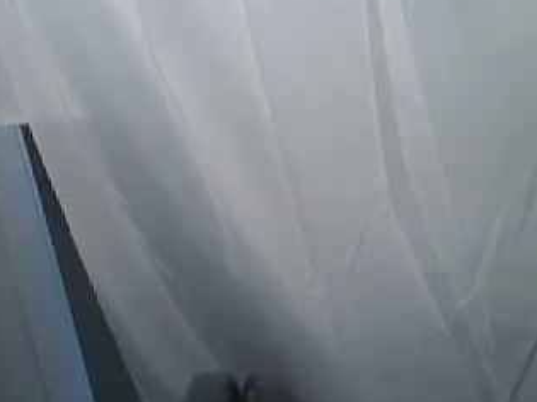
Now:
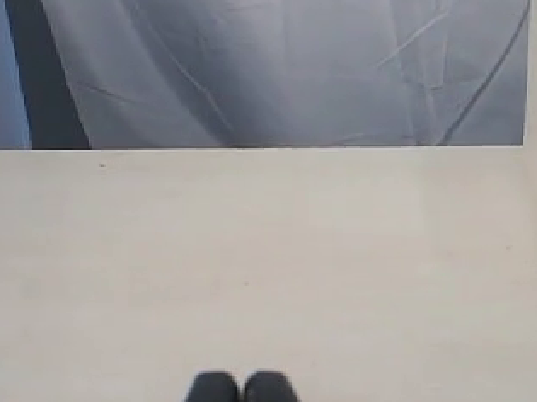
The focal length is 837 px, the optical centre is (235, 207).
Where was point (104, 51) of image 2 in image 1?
[168, 359]
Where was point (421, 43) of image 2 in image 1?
[465, 315]
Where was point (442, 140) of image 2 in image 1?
out of view
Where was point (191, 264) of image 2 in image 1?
out of view
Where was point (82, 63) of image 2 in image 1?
[149, 373]
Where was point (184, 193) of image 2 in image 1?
out of view
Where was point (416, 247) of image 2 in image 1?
out of view
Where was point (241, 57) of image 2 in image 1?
[297, 349]
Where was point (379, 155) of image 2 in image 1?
out of view
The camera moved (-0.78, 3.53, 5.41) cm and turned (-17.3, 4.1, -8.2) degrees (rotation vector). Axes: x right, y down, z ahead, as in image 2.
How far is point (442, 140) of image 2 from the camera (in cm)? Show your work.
Match in image 1: out of view, so can't triangulate
Depth by eye ≈ 85.3 cm
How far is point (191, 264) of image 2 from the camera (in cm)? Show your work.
Match in image 1: out of view, so can't triangulate
Depth by eye ≈ 54.0 cm
